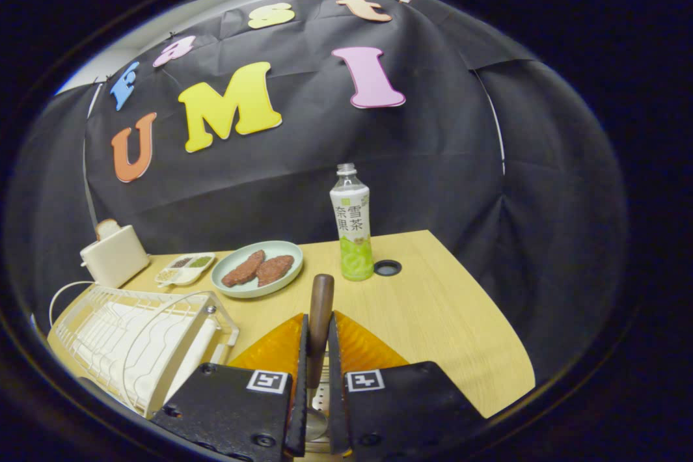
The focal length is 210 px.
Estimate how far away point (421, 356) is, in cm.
18.2
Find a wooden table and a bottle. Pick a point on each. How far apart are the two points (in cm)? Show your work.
Wooden table: at (450, 319), depth ≈ 22.9 cm
Bottle: at (353, 224), depth ≈ 31.5 cm
Offset across the image ≈ 20.5 cm
Depth offset = 31.5 − 22.9 = 8.6 cm
Distance = √(offset across the image² + depth offset²) = √(20.5² + 8.6²) = 22.2 cm
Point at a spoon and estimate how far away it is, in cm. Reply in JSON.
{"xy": [320, 312], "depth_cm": 12.4}
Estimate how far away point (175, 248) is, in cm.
67.7
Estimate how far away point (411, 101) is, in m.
0.445
